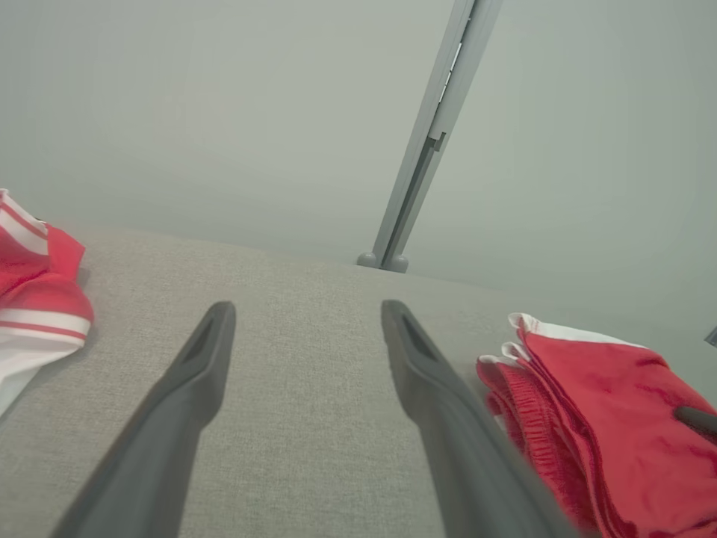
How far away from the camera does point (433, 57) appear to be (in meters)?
0.622

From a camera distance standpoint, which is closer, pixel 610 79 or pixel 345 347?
pixel 345 347

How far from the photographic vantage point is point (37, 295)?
20.1 centimetres

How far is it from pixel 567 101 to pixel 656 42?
162mm

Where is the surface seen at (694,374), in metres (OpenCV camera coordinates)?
(0.396, 0.125, 0.458)

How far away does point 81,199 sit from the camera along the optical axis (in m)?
0.640

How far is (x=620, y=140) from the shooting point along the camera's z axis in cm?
74.8

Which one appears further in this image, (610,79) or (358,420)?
(610,79)

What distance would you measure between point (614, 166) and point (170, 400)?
3.000ft

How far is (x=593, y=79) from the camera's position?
0.684m

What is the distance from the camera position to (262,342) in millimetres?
287

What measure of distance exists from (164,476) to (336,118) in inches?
25.91

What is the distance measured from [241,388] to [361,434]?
0.087 metres

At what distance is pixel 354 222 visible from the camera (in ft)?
2.467

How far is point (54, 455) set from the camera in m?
0.172

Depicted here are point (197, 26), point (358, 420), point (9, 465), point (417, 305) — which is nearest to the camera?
point (9, 465)

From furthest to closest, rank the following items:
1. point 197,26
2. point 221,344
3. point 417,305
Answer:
point 197,26
point 417,305
point 221,344

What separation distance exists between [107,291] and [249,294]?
0.122 meters

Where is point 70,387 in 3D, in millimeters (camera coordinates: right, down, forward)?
(-182, 75, 206)

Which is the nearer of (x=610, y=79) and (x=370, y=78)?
(x=370, y=78)

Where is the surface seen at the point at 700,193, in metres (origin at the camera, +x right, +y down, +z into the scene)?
(0.714, -0.158, 0.828)

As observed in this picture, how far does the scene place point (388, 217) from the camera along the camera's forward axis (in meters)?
0.767

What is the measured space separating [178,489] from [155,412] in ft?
0.048
